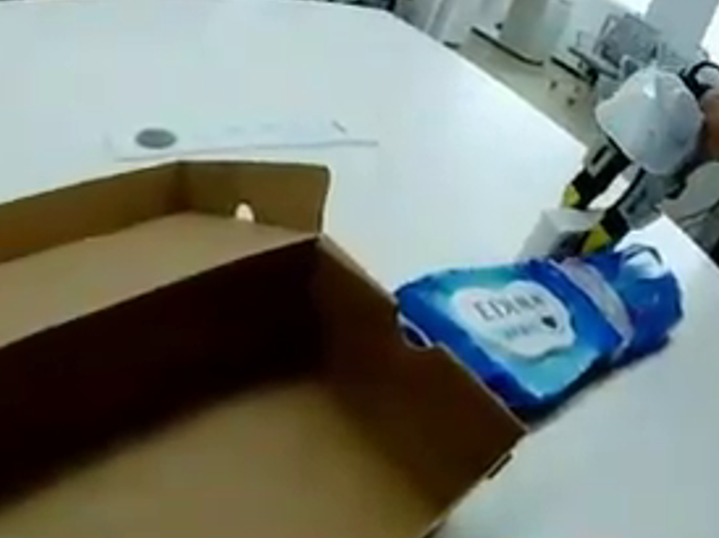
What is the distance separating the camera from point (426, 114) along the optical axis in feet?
2.440

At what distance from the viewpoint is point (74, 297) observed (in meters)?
0.236

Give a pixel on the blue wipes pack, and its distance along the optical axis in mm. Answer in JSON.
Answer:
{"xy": [536, 316], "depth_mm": 402}

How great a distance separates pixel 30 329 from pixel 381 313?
0.169 metres

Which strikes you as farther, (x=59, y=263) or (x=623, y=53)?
(x=623, y=53)

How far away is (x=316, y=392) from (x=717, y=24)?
5110mm

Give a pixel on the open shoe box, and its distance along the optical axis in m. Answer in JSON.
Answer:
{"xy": [116, 413], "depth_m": 0.268}

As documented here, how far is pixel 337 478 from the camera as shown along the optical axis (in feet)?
0.948

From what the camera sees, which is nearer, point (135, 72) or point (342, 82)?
point (135, 72)

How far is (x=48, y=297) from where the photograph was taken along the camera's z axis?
0.783 feet

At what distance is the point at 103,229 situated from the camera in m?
0.361

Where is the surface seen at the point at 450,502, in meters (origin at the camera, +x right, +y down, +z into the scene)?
(0.051, 0.124, 0.277)

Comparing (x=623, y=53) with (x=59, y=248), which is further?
(x=623, y=53)

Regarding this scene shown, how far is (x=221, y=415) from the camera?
298 mm

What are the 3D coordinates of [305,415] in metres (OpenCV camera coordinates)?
(-0.031, 0.086, 0.315)

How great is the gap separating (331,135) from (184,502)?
44.7 centimetres

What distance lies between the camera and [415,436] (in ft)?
0.940

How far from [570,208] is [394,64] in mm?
489

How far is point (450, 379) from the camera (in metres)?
0.261
